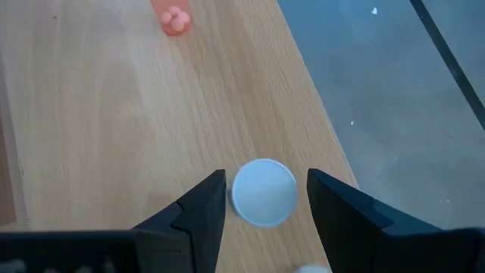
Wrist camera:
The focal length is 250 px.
(1) What lateral offset separates the white cap at column 263, row 193 from the gripper's fingertips (cm)?
Solution: It comes to 0.4 cm to the left.
(2) How far into the scene is the white cap at column 263, row 193, counting from the camera (cm)?
Solution: Depth: 9.9 cm.
